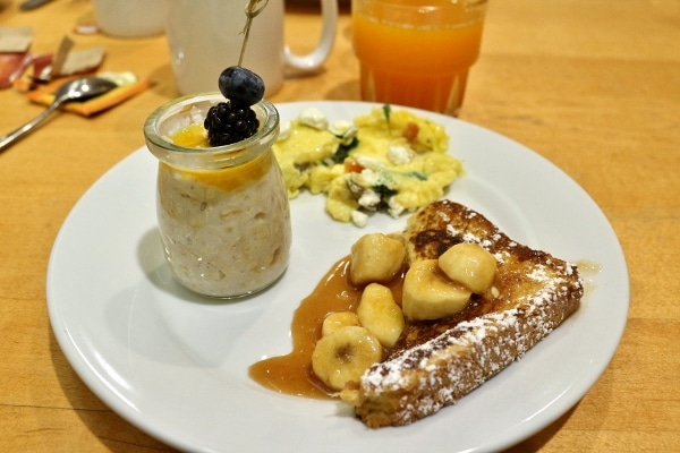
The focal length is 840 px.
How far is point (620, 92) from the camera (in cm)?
58.1
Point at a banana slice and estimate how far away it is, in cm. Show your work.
Location: (345, 356)
Edges: (315, 374), (375, 338)
Apparent size = sqrt((375 - 315)^2 + (374 - 338)^2) = 70 px
Physical size: about 2.8 cm
Distance = focal length * physical size / apparent size = 840 * 2.8 / 70 = 33.6 cm
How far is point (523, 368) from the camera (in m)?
0.333
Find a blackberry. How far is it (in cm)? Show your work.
Location: (230, 122)
Edges: (205, 128), (256, 117)
Apparent size = sqrt((256 - 205)^2 + (128 - 117)^2) = 52 px
Physical size: about 2.2 cm
Distance = focal length * physical size / apparent size = 840 * 2.2 / 52 = 35.5 cm
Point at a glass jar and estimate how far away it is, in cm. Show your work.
Location: (219, 202)
Edges: (192, 95), (244, 295)
Apparent size = sqrt((244 - 192)^2 + (295 - 95)^2) = 207 px
Physical size: about 9.0 cm
Distance = focal length * physical size / apparent size = 840 * 9.0 / 207 = 36.5 cm
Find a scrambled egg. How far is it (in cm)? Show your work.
Location: (366, 162)
Edges: (275, 155), (461, 167)
Apparent size = sqrt((461 - 275)^2 + (167 - 155)^2) = 186 px
Physical size: about 10.3 cm
Distance = focal length * physical size / apparent size = 840 * 10.3 / 186 = 46.5 cm
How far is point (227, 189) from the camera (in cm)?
35.6
